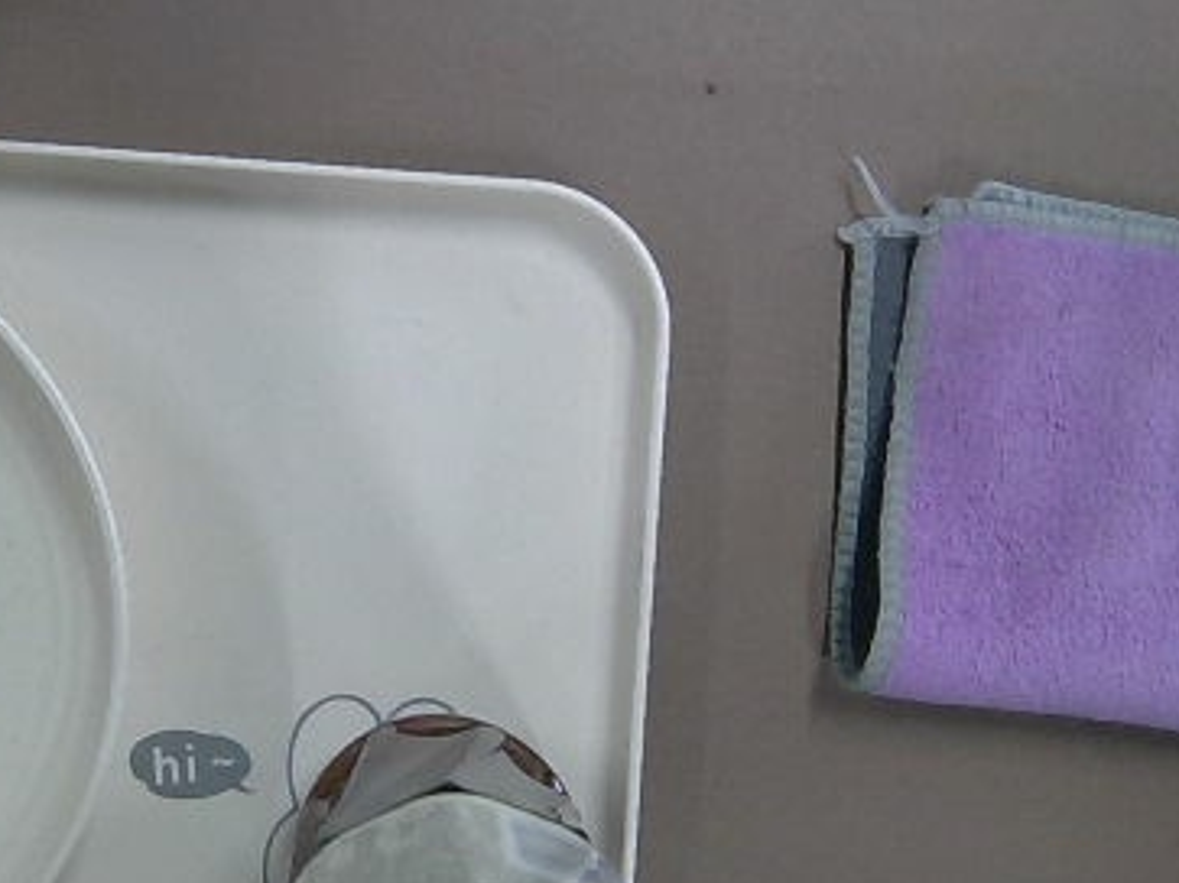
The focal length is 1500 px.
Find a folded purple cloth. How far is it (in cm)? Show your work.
Location: (1135, 465)
Endpoints: (1115, 721), (1132, 211)
Apparent span = √((1132 − 1115)² + (721 − 211)²) = 510 px
Actual span ≈ 11.9 cm
Distance from the camera = focal length × actual span ÷ apparent span = 1500 × 11.9 ÷ 510 = 35.0 cm
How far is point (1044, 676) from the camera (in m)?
0.343
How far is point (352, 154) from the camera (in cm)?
35.8
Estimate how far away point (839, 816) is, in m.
0.357
